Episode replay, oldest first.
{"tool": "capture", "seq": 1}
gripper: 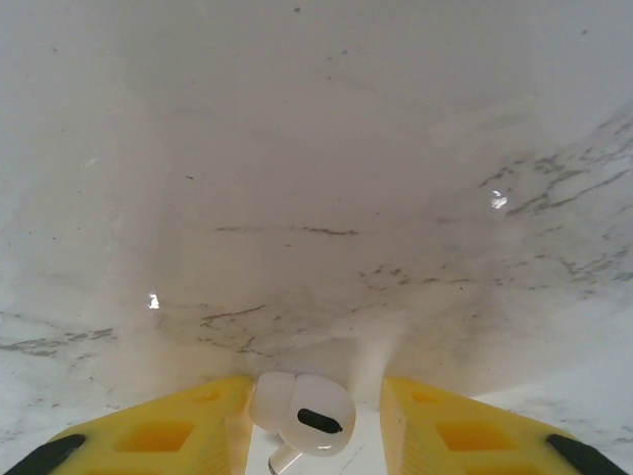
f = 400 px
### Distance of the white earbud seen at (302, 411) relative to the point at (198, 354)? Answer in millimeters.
Roughly 25 mm.

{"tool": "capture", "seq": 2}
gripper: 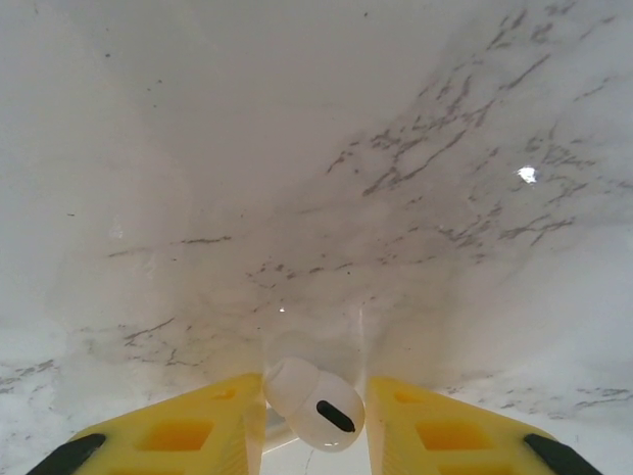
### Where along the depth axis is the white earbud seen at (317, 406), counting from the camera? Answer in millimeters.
Roughly 87 mm.

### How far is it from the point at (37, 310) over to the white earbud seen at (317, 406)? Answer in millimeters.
Roughly 64 mm.

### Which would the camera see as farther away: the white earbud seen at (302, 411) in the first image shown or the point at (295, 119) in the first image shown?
The white earbud seen at (302, 411) in the first image shown.

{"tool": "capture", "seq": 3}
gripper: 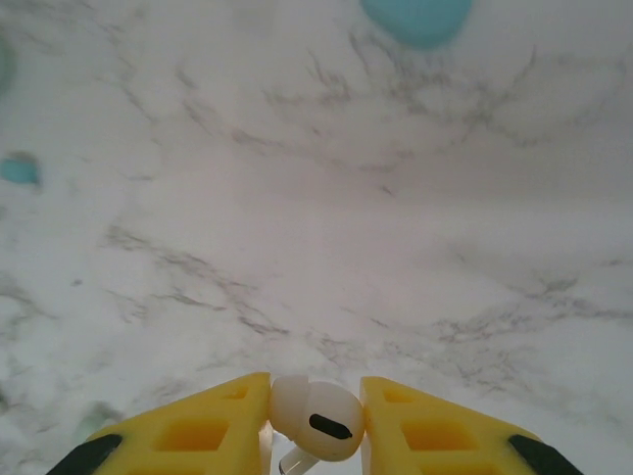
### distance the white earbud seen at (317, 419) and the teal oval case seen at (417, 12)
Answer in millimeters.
Roughly 182 mm.

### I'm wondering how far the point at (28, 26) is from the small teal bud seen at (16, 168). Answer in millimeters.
Roughly 91 mm.

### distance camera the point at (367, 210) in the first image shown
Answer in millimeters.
Roughly 71 mm.

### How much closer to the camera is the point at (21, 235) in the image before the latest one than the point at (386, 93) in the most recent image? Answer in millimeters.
136 mm.

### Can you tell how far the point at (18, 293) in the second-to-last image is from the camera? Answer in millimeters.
Roughly 84 mm.

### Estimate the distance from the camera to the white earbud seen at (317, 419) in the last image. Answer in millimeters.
Roughly 83 mm.

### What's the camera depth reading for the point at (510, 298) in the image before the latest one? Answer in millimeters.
Roughly 85 mm.

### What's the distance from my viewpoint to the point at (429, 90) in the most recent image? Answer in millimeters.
Roughly 210 mm.

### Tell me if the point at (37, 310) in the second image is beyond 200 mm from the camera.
No.

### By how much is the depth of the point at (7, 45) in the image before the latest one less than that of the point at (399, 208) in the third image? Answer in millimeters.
149 mm.

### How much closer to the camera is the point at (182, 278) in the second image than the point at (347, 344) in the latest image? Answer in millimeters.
136 mm.

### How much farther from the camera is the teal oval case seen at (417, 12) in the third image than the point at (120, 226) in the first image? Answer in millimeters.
116 mm.

